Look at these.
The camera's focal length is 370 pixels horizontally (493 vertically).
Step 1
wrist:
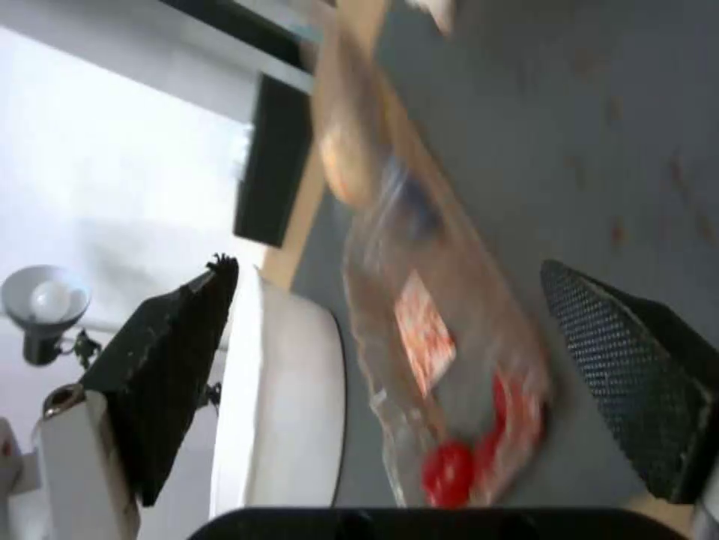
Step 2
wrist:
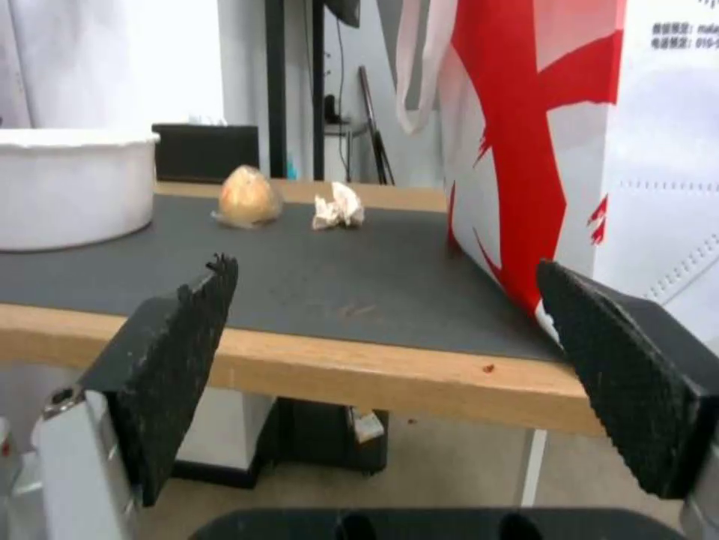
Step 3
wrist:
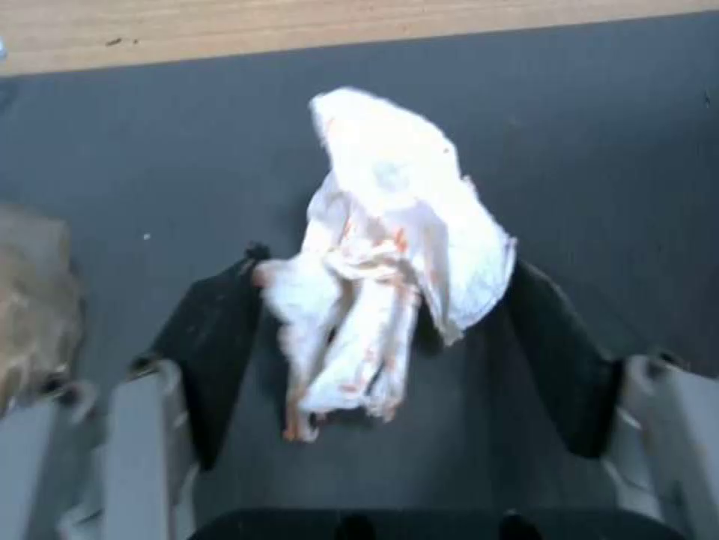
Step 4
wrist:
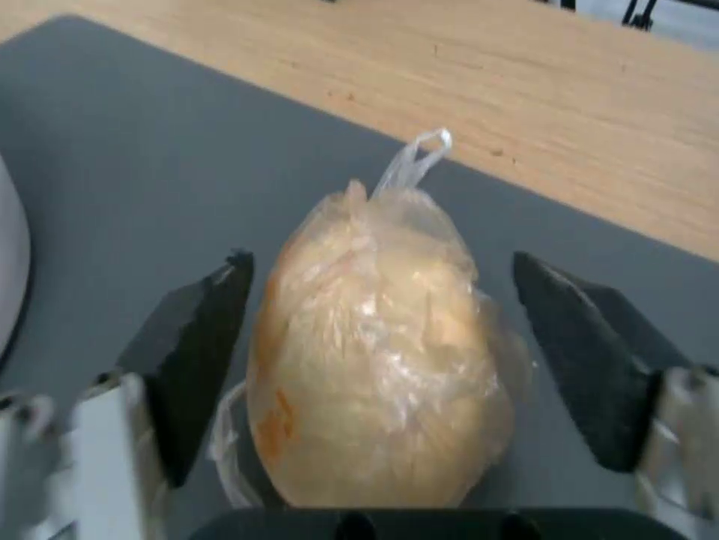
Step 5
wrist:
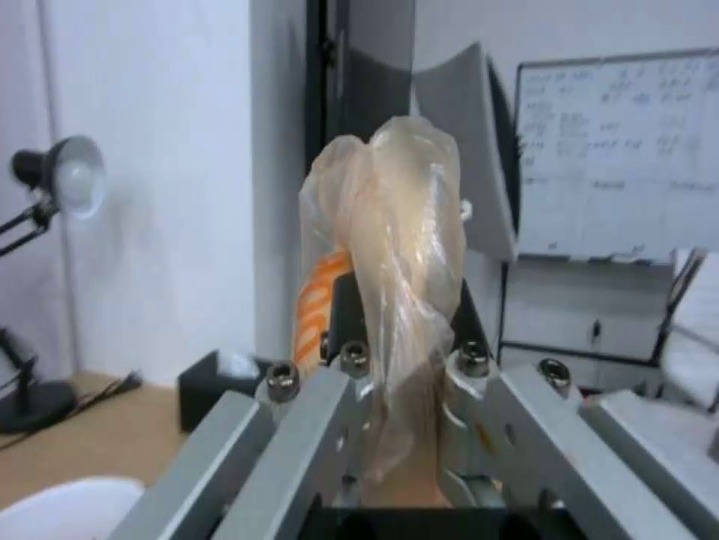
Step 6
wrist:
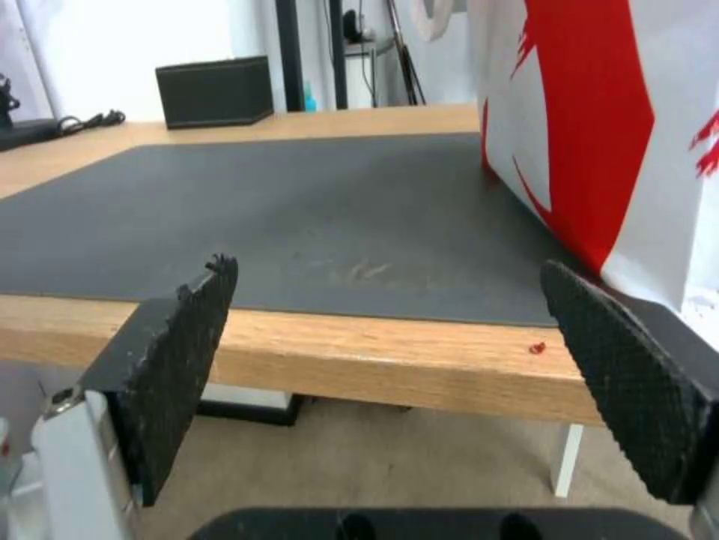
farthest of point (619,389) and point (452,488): Point (452,488).
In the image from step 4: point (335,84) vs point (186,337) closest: Point (186,337).
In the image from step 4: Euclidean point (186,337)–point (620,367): 10.2 centimetres.
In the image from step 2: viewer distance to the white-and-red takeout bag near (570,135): 22.4 centimetres.
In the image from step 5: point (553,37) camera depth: 242.5 centimetres.
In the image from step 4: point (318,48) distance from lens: 27.6 centimetres.
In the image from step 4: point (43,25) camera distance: 25.6 centimetres.
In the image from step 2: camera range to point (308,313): 30.7 centimetres.
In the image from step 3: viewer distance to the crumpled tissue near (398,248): 10.6 centimetres.
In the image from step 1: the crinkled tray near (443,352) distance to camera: 23.1 centimetres.
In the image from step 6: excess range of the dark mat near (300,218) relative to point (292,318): 11.6 centimetres.
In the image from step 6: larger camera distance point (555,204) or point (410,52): Point (410,52).
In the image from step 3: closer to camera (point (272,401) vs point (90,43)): Point (272,401).
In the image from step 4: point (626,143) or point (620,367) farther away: Point (626,143).
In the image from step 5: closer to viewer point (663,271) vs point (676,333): Point (676,333).
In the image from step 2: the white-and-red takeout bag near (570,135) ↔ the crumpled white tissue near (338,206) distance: 34.8 centimetres.
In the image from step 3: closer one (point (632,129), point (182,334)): Point (182,334).
